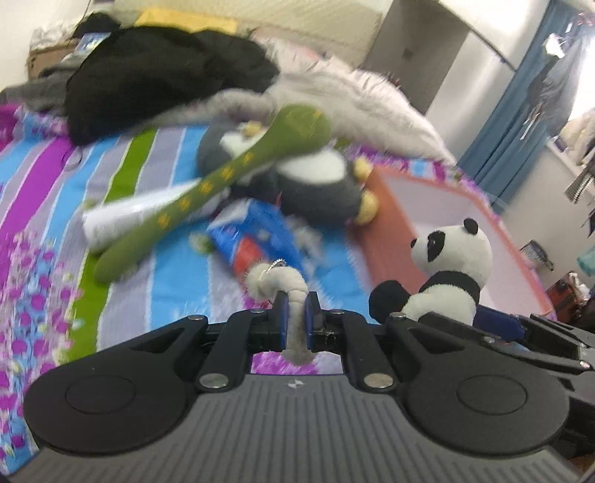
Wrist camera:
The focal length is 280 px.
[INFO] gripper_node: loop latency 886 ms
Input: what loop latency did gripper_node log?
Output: The gripper_node logged a loop latency of 886 ms.
Input: what is distance between the penguin plush at [320, 182] and the striped bedspread at [167, 294]
A rough figure will do. Write numbers in words.
Output: Two hundred seventy-five millimetres
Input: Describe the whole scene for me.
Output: A black two-fingered gripper is holding a pale, soft-looking item over a bed with a colorful striped and floral cover. A panda plush, a long green plush, a grey and white plush, a blue packet and an open pink box are on the bed. Behind them are rumpled bedding and a dark cloth, with a blue curtain and hanging clothes on the right.
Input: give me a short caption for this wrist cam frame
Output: Gripper holding a small plush over a bed
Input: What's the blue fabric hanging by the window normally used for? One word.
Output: Shading
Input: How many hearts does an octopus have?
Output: Three hearts
